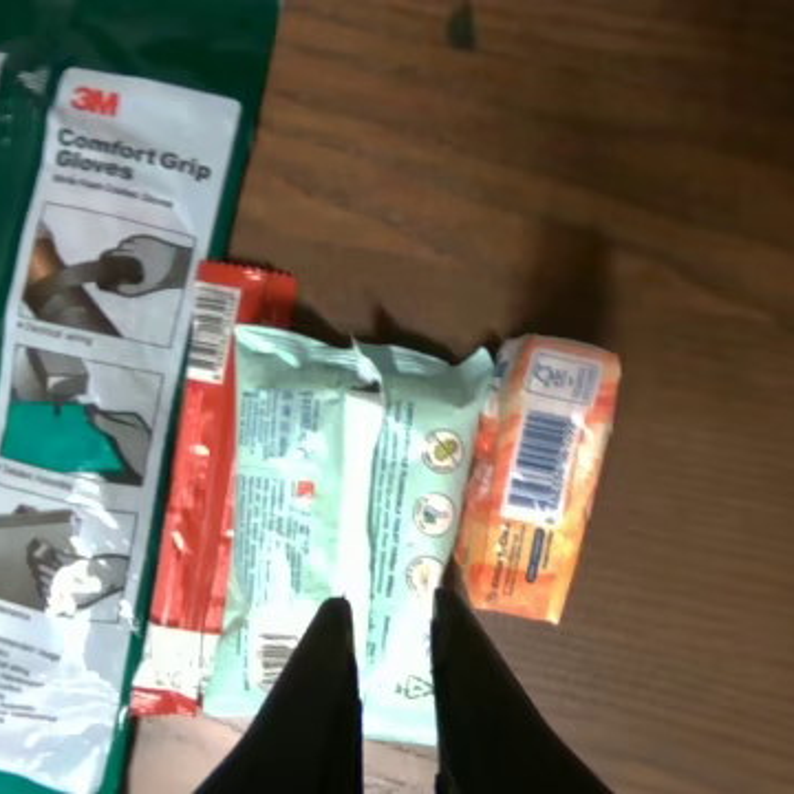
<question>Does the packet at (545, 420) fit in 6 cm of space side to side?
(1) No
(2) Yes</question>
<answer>2</answer>
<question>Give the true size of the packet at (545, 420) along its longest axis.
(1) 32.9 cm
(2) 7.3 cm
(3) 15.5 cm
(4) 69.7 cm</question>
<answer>2</answer>
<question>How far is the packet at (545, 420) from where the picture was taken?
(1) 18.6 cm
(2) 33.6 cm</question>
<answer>1</answer>
